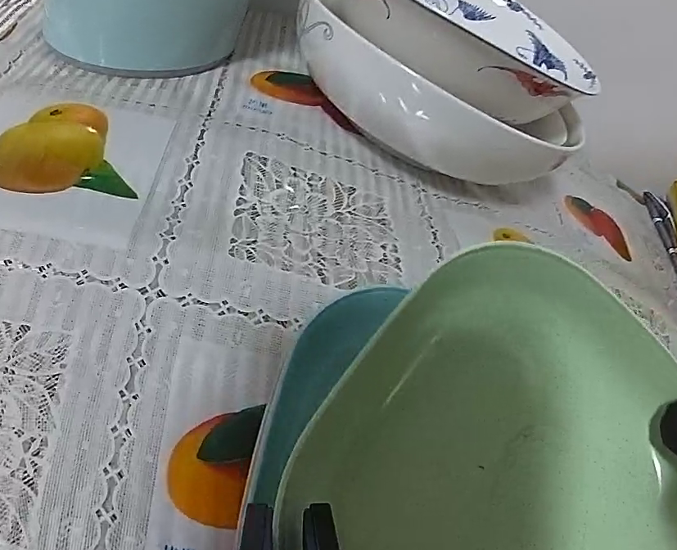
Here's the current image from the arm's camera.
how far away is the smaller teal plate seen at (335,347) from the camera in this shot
The smaller teal plate seen at (335,347) appears at a camera distance of 14.7 cm.
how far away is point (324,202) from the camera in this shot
Point (324,202) appears at a camera distance of 24.2 cm.
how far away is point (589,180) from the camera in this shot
Point (589,180) appears at a camera distance of 43.1 cm.
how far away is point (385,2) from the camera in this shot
Point (385,2) appears at a camera distance of 22.7 cm.
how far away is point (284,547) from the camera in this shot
Point (284,547) appears at a camera distance of 10.2 cm.
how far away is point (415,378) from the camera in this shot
Point (415,378) appears at a camera distance of 14.0 cm.
